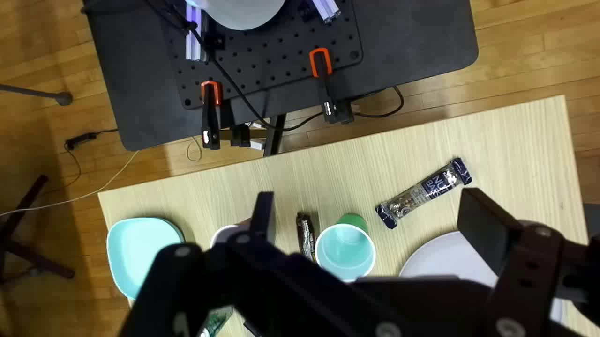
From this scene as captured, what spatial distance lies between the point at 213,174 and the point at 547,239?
0.630 meters

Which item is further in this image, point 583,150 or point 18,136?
point 18,136

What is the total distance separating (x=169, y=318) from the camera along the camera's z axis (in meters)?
0.082

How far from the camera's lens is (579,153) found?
1.218 m

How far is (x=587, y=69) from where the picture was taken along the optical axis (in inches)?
46.69

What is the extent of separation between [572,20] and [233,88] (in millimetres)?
1278

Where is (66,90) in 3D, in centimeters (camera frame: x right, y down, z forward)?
(-114.7, -38.3, 167.7)

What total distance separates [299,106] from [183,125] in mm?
202

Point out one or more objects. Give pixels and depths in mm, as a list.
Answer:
- pale wood bench (521, 144): 559 mm
- grey plate (443, 257): 604 mm
- dark-wrapped bar (305, 236): 636 mm
- green cup (345, 250): 620 mm
- nut bar (424, 193): 590 mm

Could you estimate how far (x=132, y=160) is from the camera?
64.25 inches

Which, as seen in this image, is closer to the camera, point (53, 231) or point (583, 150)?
point (583, 150)

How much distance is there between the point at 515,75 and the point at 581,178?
0.437m

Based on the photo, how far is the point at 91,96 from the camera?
64.96 inches

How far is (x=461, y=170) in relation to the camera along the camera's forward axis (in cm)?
57.5

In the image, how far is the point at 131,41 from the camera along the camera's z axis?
0.578 m

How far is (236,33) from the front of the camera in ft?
1.754

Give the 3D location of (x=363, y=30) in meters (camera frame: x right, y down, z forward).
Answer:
(0.089, -0.201, 0.497)

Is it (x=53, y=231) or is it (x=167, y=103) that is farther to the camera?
(x=53, y=231)
